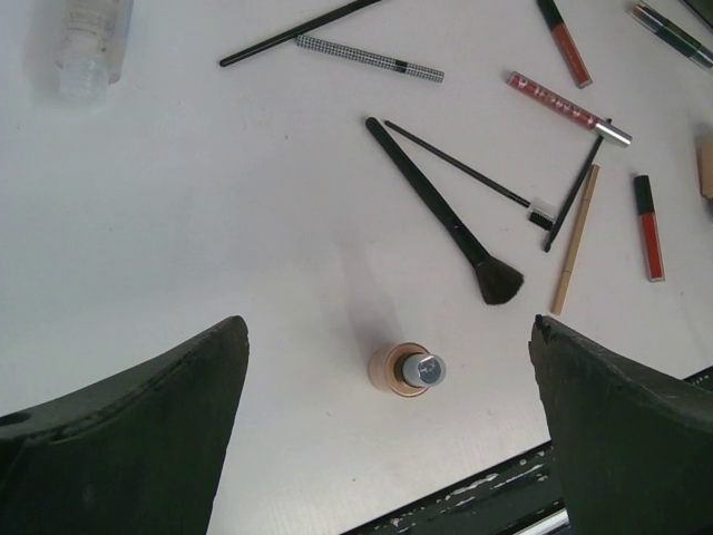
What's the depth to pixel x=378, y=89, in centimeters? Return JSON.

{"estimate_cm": 41.4}

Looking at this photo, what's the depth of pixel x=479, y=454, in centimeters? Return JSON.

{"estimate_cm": 37.1}

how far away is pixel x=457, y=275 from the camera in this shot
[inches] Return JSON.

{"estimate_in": 15.6}

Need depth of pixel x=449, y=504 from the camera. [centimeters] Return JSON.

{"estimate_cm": 35.8}

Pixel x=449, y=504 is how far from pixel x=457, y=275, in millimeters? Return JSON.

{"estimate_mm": 178}

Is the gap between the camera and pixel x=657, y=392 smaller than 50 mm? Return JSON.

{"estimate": false}

